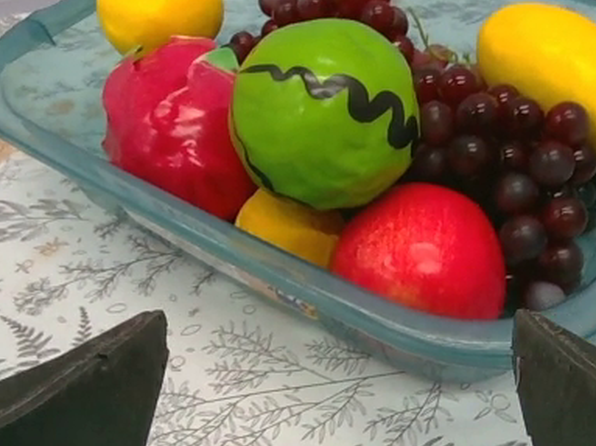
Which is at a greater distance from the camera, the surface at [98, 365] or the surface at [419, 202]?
the surface at [419, 202]
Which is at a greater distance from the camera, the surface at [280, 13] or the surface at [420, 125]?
the surface at [280, 13]
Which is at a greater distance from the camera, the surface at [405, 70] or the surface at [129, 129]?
the surface at [129, 129]
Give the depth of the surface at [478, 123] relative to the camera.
approx. 0.281m
